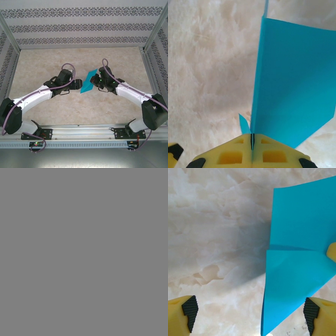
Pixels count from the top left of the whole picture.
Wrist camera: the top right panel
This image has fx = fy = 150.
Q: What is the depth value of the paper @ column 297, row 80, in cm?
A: 19.0 cm
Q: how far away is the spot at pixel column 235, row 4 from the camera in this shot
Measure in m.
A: 0.288 m
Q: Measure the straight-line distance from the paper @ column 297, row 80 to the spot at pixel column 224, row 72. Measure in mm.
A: 173 mm
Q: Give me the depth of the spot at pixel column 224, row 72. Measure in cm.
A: 31.6 cm
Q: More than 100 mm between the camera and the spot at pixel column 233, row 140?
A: No
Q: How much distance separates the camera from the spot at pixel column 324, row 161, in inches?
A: 7.1 in
